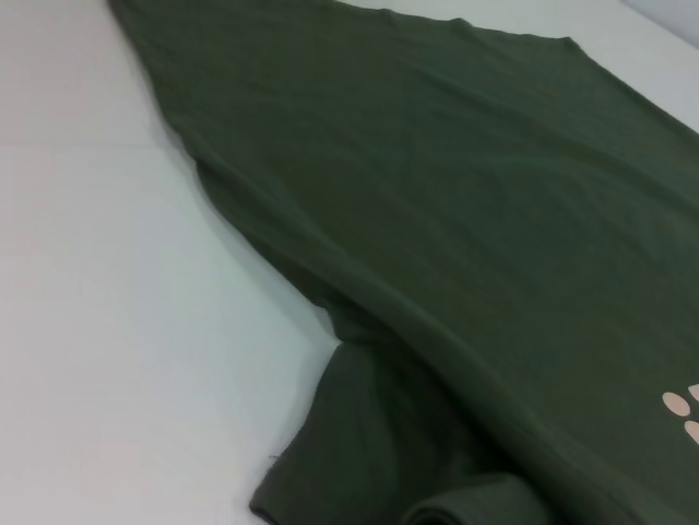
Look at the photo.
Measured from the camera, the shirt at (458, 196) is 0.414m away.
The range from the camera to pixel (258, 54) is 0.497m.
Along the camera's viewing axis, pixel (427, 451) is 0.248m out.
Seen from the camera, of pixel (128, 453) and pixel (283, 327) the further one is pixel (283, 327).
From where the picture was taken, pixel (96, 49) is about 0.429m away.
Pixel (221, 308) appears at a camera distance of 0.280m.
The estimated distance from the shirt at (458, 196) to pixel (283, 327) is 0.178m.
